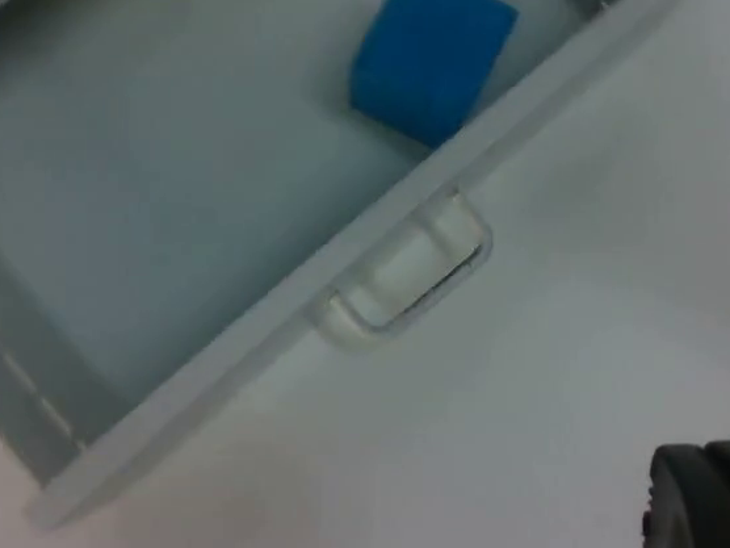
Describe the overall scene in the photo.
An open, pale drawer runs diagonally across the view, with a light-coloured handle on its front and a blue block inside. A plain whitish surface fills much of the lower right. A dark part, likely of the gripper, shows at the lower right edge.

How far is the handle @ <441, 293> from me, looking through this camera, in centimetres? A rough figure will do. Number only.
35

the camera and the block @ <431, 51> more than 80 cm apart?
No

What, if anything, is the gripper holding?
No object can be seen in the gripper's grasp.

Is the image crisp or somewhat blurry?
The image is somewhat blurry, with soft edges and little fine detail.

